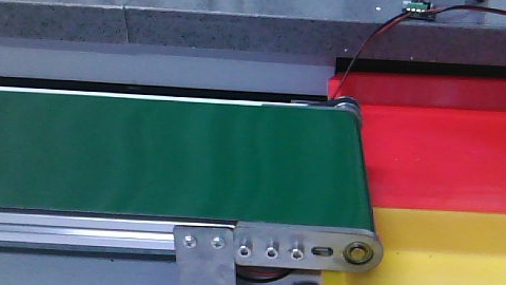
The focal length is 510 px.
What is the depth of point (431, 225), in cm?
36.2
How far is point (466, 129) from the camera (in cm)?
52.8
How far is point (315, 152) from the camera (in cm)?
35.1
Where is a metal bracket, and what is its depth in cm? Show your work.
Pixel: (205, 249)
Edge pixels: (179, 273), (234, 269)
Apparent size = √((234 − 179)² + (273 − 269)²) = 55 px
True size ≈ 3.3 cm
Distance = focal length × true size / apparent size = 510 × 3.3 / 55 = 30.6 cm
